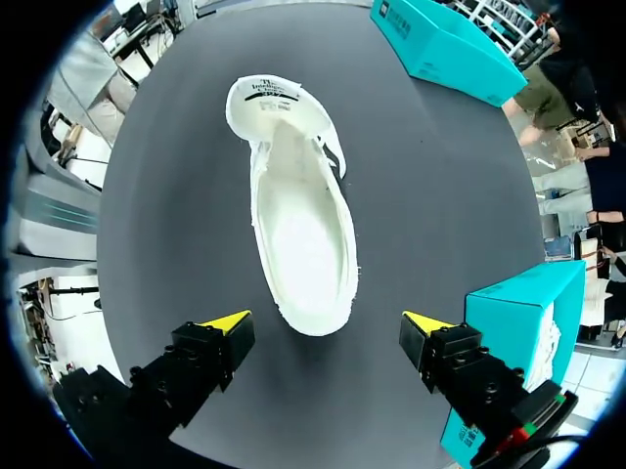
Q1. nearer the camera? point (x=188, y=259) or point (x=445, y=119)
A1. Point (x=188, y=259).

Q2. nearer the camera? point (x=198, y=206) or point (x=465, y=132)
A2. Point (x=198, y=206).

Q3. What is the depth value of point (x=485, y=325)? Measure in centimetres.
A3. 20.5 cm.

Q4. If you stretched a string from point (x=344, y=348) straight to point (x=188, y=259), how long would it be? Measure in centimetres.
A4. 23.4 cm.

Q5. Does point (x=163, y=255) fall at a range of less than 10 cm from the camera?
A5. No.

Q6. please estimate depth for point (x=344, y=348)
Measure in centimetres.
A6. 23.3 cm.

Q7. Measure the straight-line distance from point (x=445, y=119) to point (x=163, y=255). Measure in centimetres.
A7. 51.6 cm.

